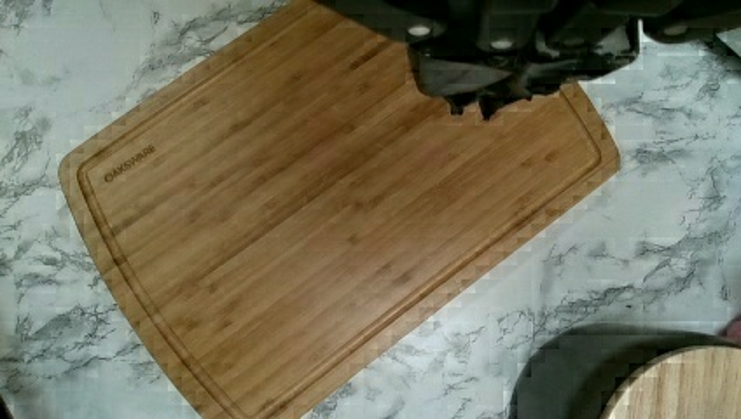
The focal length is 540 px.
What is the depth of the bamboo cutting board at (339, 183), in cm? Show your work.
Actual size ≈ 29.6 cm
Edge pixels: (237, 36), (429, 313)
Size in pixels = sqrt((429 - 237)^2 + (313 - 36)^2) = 337 px
Distance from the camera = focal length * actual size / size in pixels = 540 * 29.6 / 337 = 47.4 cm
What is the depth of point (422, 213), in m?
0.454
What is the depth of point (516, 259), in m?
0.460
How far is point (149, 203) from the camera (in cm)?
45.8
